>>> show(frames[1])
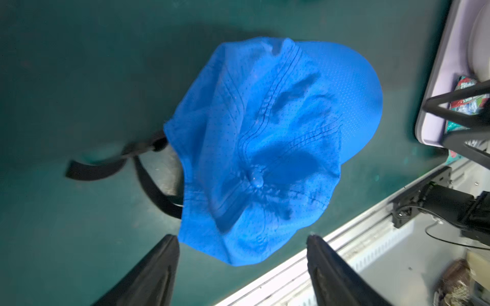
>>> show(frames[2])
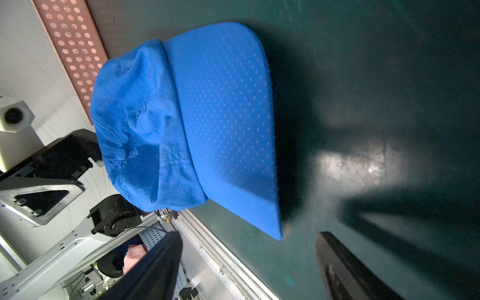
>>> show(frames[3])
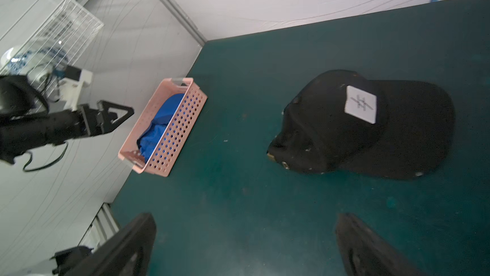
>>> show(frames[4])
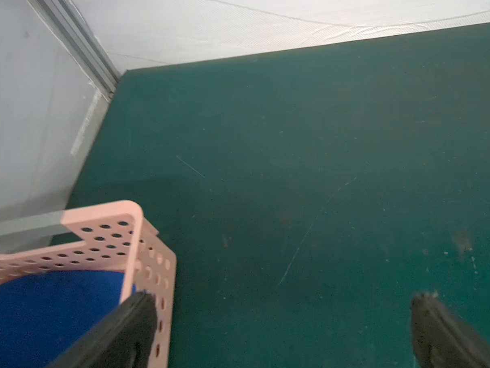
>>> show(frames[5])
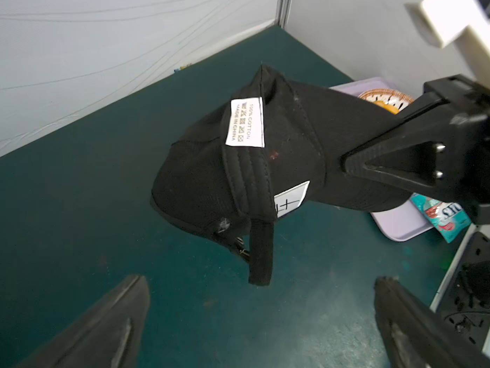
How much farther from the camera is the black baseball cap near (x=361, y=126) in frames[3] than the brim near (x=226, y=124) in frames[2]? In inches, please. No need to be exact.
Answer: 7 inches.
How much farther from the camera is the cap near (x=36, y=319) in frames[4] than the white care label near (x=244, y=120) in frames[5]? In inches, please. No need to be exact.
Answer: 3 inches.
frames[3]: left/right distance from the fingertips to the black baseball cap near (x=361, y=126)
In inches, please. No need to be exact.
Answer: 7 inches right.
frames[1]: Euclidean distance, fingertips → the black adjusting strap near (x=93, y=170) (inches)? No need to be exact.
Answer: 6 inches.
